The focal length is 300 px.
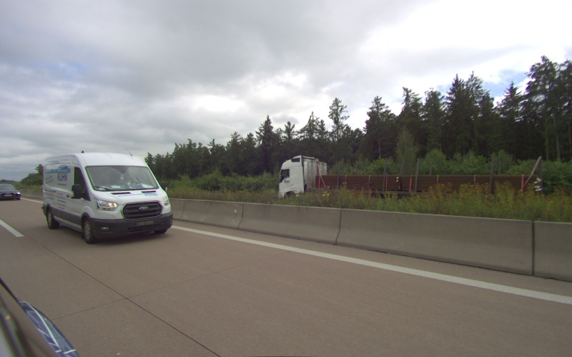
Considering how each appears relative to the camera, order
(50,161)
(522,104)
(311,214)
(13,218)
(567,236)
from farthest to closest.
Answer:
(522,104), (13,218), (50,161), (311,214), (567,236)

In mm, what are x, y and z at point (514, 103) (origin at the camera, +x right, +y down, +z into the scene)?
(49192, -15276, 62928)

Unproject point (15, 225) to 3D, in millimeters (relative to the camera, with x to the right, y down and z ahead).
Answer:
(-9783, 1718, 10913)

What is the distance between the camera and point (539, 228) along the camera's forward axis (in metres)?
4.66

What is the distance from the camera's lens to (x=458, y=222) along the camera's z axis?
17.8 ft

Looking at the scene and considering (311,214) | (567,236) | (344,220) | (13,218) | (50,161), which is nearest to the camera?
(567,236)

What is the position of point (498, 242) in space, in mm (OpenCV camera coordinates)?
(3642, 1058, 4983)

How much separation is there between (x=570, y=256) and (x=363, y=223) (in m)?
3.33

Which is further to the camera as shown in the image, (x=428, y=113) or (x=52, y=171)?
(x=428, y=113)

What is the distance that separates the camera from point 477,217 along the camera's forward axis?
5.24 metres

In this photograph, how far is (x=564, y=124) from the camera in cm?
5311

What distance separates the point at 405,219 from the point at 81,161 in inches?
465

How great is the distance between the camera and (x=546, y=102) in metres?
54.3

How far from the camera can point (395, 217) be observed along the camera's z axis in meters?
6.14

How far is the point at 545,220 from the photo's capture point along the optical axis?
465 centimetres

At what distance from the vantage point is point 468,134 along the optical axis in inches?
2485

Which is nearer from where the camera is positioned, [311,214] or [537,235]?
[537,235]

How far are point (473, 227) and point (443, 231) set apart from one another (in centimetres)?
48

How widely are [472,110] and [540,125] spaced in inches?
563

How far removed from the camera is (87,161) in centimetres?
1196

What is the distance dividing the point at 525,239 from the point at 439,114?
7088cm

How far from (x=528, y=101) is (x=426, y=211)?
234 ft

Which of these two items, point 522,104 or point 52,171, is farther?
point 522,104
